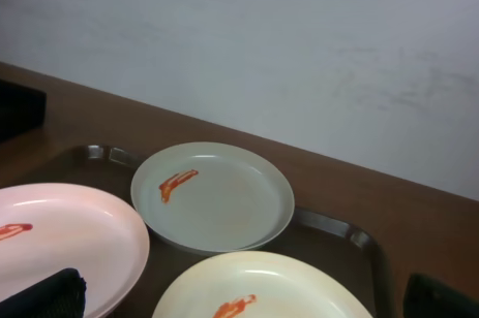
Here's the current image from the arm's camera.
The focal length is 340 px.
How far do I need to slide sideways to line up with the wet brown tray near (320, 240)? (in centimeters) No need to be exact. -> Around 9cm to the right.
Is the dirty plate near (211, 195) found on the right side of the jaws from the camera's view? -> No.
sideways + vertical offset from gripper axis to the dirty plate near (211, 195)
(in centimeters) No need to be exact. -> It's 4cm to the left and 14cm down.
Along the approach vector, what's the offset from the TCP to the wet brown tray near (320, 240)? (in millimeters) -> 256mm along the approach axis.
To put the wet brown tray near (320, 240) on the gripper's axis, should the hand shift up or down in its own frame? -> Go down.
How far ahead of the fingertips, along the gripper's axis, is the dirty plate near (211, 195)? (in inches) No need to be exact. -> About 11in.
